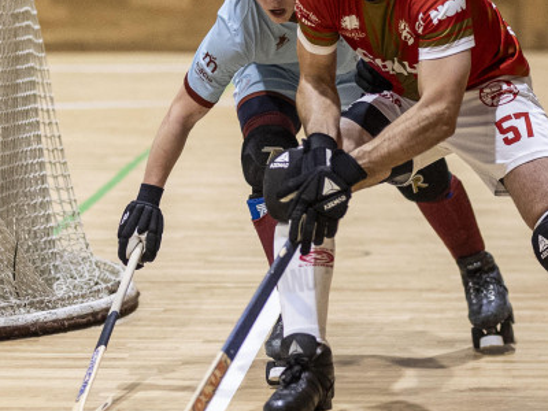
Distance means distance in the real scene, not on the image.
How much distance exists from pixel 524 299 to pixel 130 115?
24.3 feet

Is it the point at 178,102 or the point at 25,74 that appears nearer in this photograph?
the point at 178,102

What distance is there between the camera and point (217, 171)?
14340 mm

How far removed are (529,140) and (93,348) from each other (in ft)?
6.83

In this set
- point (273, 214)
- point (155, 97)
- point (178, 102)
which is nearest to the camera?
point (273, 214)

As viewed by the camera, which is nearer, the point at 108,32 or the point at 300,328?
the point at 300,328

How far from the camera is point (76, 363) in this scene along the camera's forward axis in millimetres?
8665

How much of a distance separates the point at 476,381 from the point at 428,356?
48 centimetres

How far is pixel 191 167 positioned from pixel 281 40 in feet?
19.1

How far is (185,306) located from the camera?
32.6 feet

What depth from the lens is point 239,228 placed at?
12072 millimetres

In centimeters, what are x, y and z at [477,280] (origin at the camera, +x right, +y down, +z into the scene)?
(64, 24, 903)

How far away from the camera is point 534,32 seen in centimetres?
2143

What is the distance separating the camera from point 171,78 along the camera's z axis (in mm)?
19909

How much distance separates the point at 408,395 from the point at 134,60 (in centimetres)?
1360

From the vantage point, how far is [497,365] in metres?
8.66

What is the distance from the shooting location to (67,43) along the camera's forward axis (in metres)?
22.4

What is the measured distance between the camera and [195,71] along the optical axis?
829 centimetres

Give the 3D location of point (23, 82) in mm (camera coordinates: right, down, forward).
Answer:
(-864, -424, 9929)

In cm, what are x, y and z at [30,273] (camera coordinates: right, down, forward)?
(-81, 23, 957)

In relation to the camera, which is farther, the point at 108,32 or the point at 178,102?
the point at 108,32

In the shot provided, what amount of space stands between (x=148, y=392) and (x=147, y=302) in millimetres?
1842

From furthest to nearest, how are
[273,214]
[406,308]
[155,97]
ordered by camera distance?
1. [155,97]
2. [406,308]
3. [273,214]
